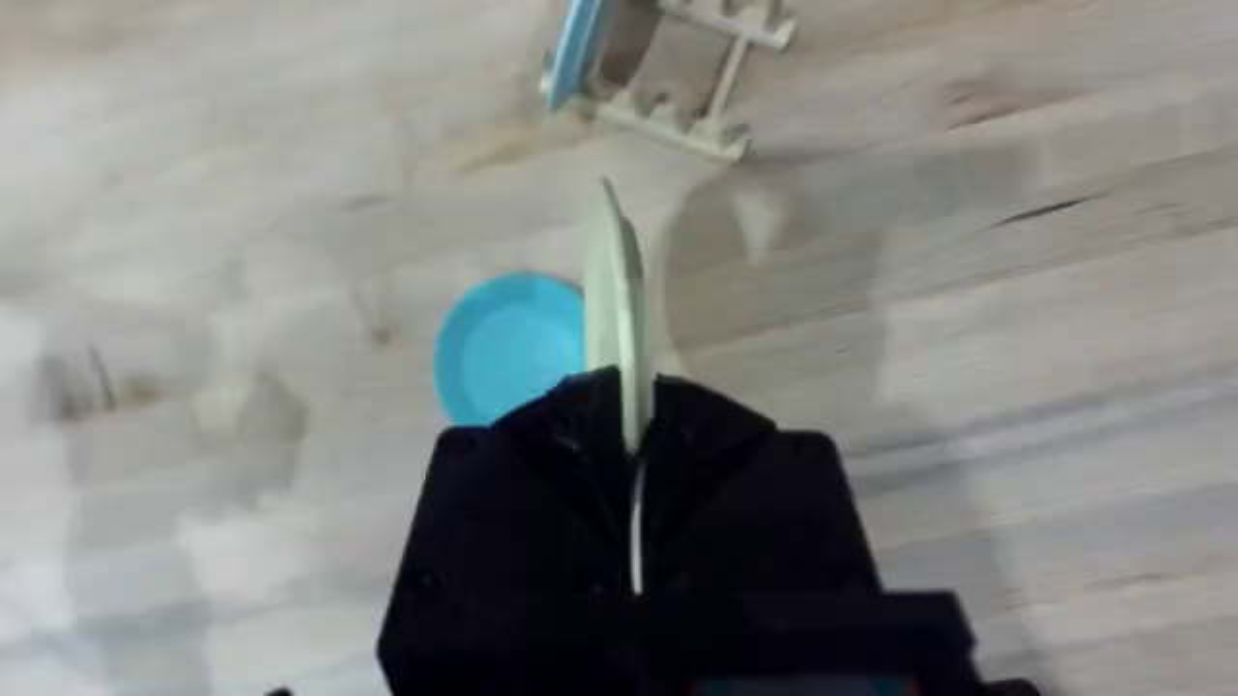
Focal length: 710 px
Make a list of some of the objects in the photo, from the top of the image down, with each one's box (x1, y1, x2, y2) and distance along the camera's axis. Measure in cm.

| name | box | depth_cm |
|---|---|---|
| blue plate | [545, 0, 609, 110] | 32.0 |
| blue plate | [435, 275, 584, 425] | 44.2 |

